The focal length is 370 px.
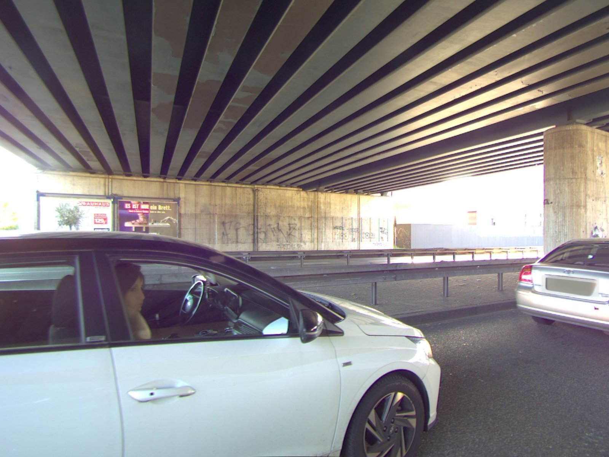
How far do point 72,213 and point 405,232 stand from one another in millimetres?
28137

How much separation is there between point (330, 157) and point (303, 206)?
404 inches

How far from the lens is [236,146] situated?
1685 cm

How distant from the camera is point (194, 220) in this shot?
82.9 feet

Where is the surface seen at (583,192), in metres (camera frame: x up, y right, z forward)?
(1.11, 9.05, 12.27)

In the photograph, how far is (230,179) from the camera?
88.9ft

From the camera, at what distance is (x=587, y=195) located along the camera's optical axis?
40.7 ft

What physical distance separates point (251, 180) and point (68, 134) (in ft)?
49.5

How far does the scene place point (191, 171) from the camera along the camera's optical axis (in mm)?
24179

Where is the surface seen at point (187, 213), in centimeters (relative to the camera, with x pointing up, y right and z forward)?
(95, -784, 2499)

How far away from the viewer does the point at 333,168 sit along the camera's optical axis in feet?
76.6

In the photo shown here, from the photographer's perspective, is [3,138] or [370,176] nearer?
[3,138]

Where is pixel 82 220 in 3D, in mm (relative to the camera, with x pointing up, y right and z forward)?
(434, -13027, 21806)

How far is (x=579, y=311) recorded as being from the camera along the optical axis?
16.2ft

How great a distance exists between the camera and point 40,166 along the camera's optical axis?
21.2 metres

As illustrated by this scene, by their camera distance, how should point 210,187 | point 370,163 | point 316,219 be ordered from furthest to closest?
point 316,219
point 210,187
point 370,163

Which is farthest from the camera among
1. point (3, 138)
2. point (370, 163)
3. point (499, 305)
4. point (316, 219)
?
point (316, 219)

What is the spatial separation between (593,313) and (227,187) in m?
23.8

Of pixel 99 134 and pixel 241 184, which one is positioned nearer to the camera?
pixel 99 134

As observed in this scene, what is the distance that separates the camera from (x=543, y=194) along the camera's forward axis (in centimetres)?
1268

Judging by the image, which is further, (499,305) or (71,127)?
(71,127)

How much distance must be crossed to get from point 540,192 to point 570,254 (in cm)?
846

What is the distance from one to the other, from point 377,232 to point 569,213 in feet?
70.9
